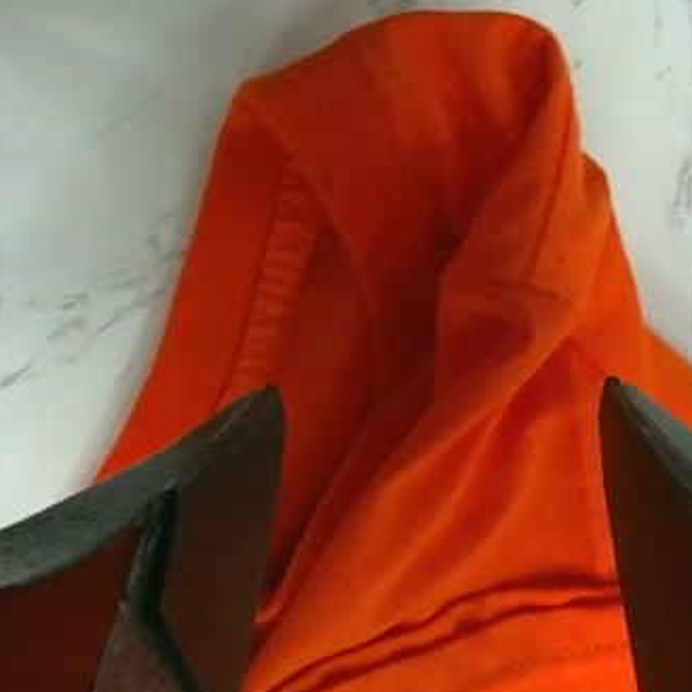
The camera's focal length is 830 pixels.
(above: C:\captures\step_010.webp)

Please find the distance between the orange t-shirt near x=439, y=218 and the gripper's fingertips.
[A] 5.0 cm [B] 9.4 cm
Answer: [A]
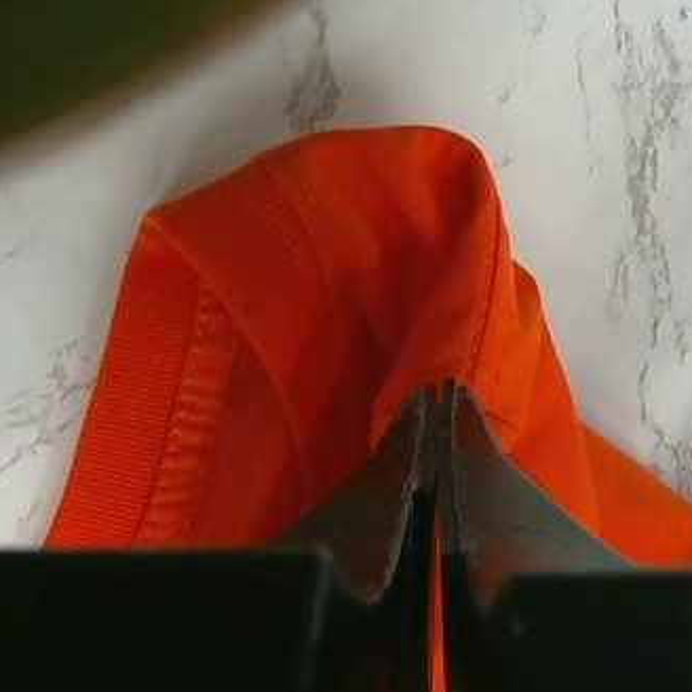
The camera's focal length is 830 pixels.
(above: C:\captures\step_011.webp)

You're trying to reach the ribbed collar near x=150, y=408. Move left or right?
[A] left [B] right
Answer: [A]
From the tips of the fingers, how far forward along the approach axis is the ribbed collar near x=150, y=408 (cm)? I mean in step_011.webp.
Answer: 0.9 cm.
